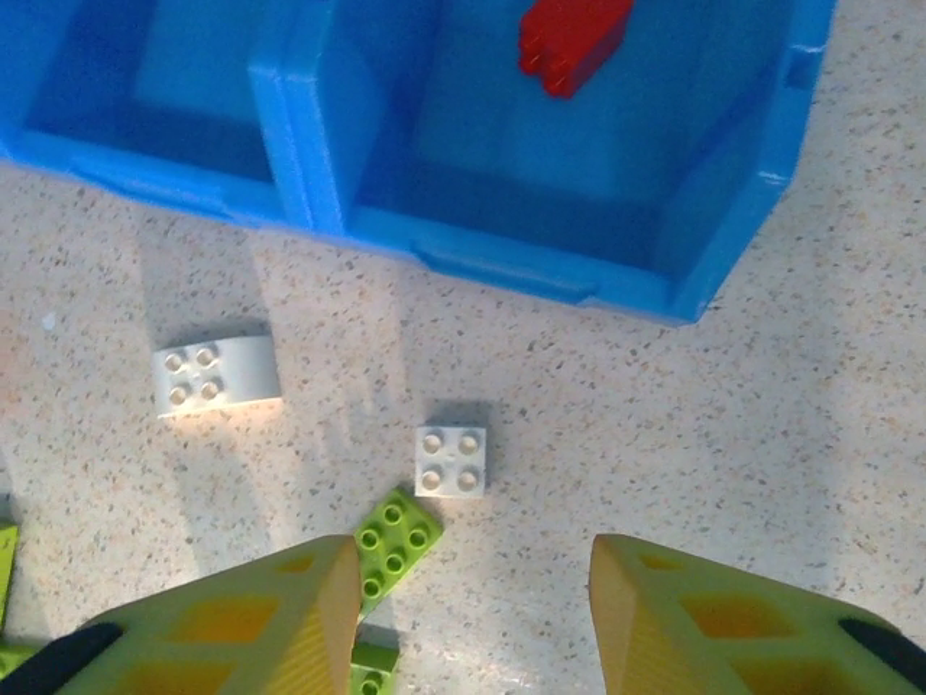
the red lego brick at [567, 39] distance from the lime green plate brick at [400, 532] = 0.23 m
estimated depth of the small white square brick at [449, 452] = 0.25 m
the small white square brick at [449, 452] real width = 0.03 m
